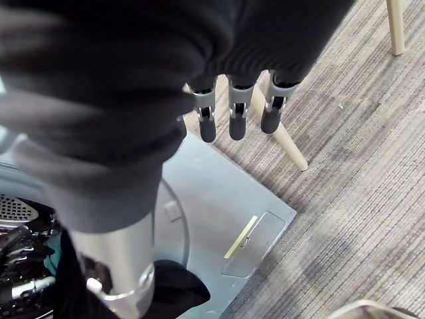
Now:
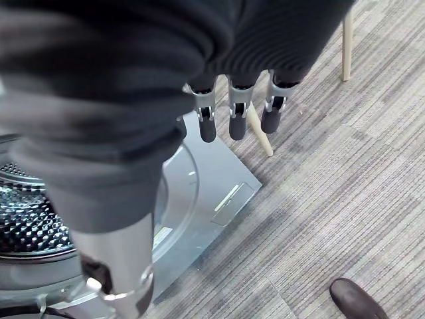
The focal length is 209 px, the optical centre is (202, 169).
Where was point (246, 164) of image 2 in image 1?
[269, 185]
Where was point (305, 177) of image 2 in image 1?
[364, 197]
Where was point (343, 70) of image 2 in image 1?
[394, 41]
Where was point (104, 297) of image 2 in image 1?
on the gripper
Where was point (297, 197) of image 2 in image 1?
[356, 228]
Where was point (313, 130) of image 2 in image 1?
[365, 126]
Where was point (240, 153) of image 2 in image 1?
[262, 170]
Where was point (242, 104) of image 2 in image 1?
on the gripper
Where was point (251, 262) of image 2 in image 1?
out of view
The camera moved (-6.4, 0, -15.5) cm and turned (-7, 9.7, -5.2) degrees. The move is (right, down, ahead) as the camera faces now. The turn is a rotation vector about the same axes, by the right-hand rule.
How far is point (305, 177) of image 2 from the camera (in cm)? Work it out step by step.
In image 1: (364, 197)
Lens distortion: small
Corrected for the turn = (364, 197) rotated by (7, -9.7, 5.2) degrees = (310, 181)
Parallax in x = 310 - 305 = 5 px, too small to triangulate
Estimated depth: about 58.1 cm
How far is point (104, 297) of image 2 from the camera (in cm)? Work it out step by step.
In image 1: it moves with the camera, so can't triangulate
Estimated depth: about 7.8 cm
